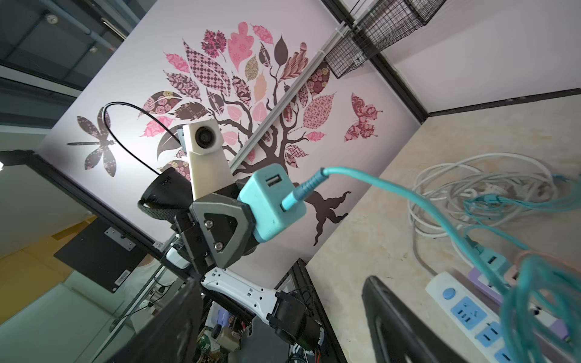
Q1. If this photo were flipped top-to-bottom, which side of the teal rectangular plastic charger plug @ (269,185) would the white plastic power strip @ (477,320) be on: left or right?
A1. right

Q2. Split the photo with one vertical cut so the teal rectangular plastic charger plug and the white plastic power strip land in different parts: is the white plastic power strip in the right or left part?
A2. right

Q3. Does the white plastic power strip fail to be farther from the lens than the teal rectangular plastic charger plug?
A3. no

